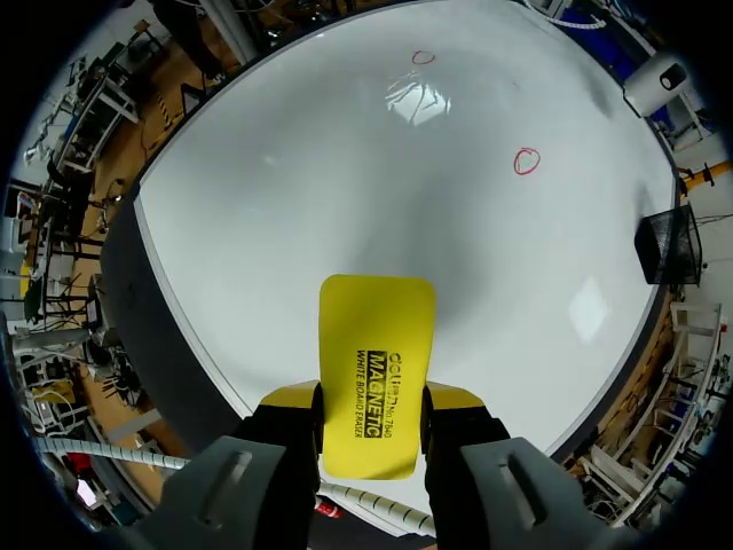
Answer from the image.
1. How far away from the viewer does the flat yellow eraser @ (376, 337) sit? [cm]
The camera is 9.8 centimetres from the flat yellow eraser @ (376, 337).
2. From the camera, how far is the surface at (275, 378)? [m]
Around 0.177 metres.
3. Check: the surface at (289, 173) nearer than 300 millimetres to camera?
yes
